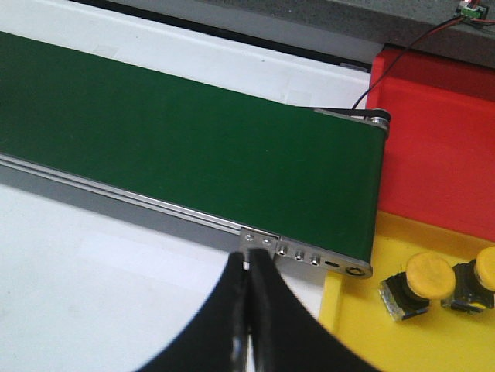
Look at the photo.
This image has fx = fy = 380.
Q: How far ahead of the fingertips, in the direction they point, is the yellow tray near <449, 340>? [cm] Roughly is fine. Tell me briefly.
A: Still 18 centimetres.
Q: The red tray near <438, 164> — depth? [cm] Roughly is fine. Tell me briefly.
A: 45 centimetres, roughly.
Q: How far the fingers are from the yellow button near <430, 275>? [cm] Roughly is fine. Tell me briefly.
A: approx 24 centimetres
Q: To point the jaws dead-on at the yellow tray near <449, 340>, how much should they move horizontally and vertically in the gripper's own frame? [cm] Roughly is fine. Answer in a sentence.
A: The offset is 18 centimetres right and 19 centimetres down.
